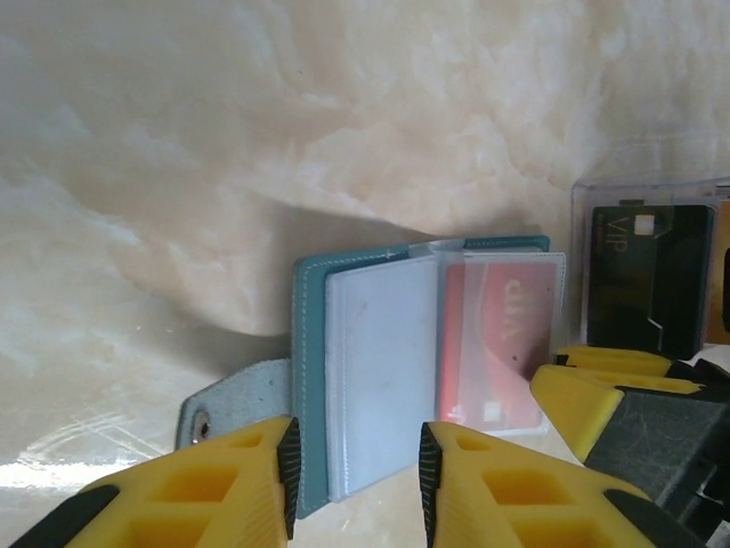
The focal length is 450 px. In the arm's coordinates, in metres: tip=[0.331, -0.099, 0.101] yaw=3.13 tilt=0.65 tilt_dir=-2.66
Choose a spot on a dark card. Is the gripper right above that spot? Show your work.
Dark card: pixel (650, 250)
Where the gripper would land: (228, 336)
Offset right in the image ≈ 0.222 m
Offset up in the image ≈ 0.026 m
Image right, in the arm's axes = (cos(yaw), sin(yaw)) = (cos(3.13), sin(3.13)) = (-1.000, 0.012)
Image up, in the arm's axes = (-sin(yaw), cos(yaw)) = (-0.012, -1.000)
Move = offset right × image right + offset up × image up = 0.222 × (-1.000, 0.012) + 0.026 × (-0.012, -1.000) = (-0.222, -0.023) m
Goal = tip + move = (0.331, -0.099) + (-0.222, -0.023) = (0.109, -0.122) m
Distance to move = √((-0.222)² + (-0.023)²) = 0.223 m
Lined up (within 0.02 m)? 0.223 ≥ 0.02, so no
